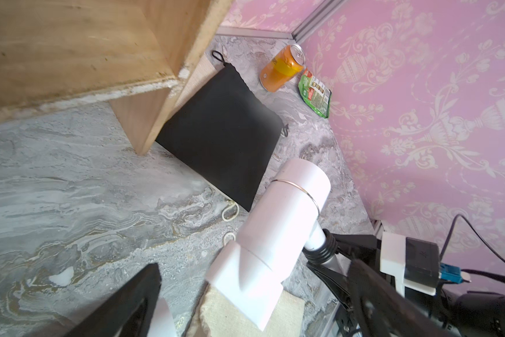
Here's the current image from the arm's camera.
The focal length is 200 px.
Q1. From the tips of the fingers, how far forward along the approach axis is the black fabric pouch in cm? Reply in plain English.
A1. Approximately 31.1 cm.

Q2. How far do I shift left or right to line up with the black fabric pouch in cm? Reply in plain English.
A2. My estimate is 6.7 cm left.

